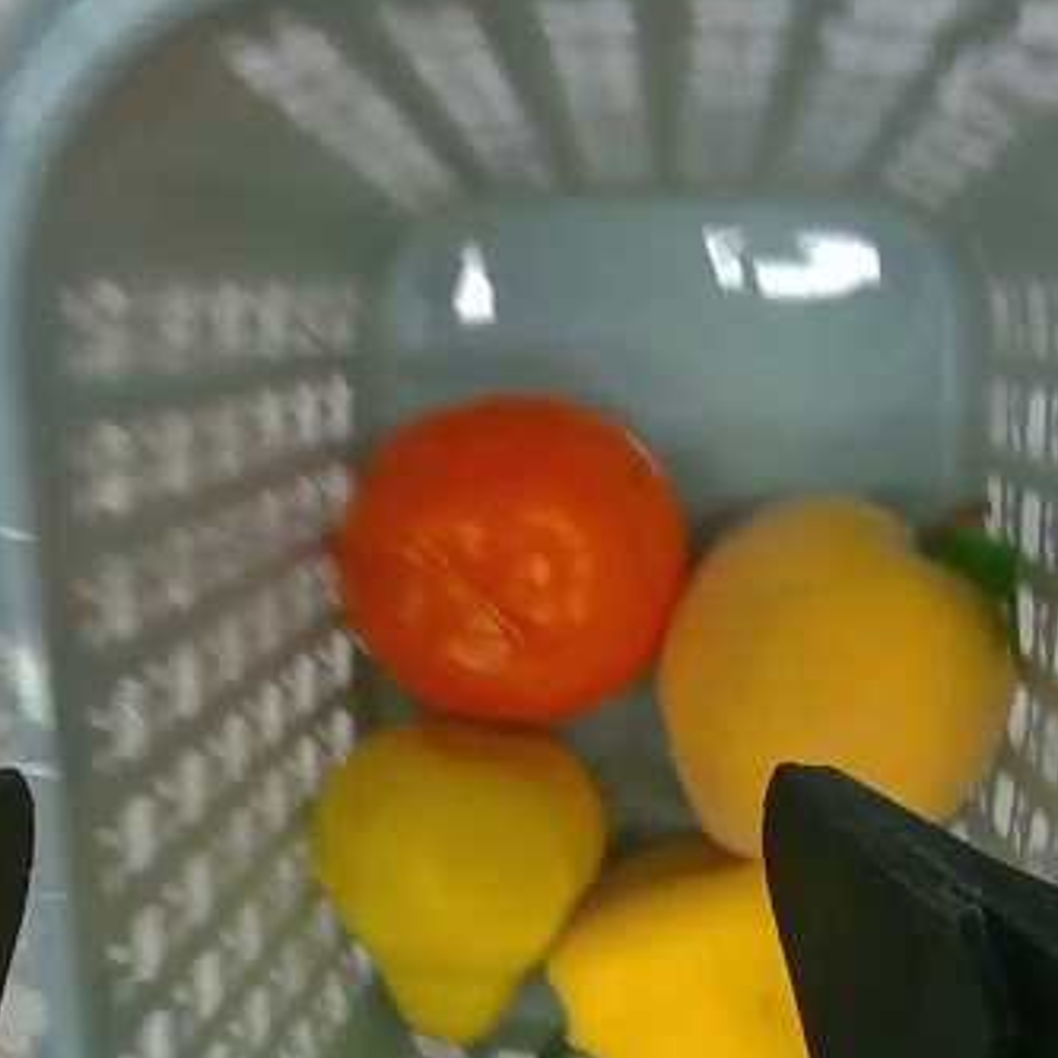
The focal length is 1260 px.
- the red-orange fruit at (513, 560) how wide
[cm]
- 8.3 centimeters
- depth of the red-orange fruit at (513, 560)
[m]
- 0.285 meters
